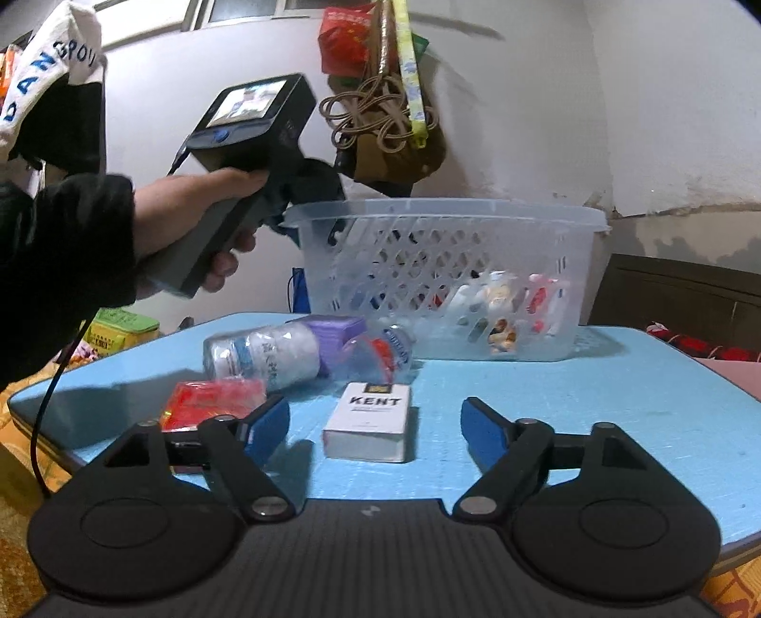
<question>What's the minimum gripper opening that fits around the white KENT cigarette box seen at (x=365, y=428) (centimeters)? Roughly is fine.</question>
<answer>about 3 centimeters</answer>
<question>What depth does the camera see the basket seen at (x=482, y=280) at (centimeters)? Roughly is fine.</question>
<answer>about 27 centimeters</answer>
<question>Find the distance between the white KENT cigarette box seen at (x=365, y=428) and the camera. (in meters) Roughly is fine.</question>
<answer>about 0.15 meters</answer>
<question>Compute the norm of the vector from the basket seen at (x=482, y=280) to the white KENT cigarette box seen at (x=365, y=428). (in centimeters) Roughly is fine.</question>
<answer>about 16 centimeters</answer>
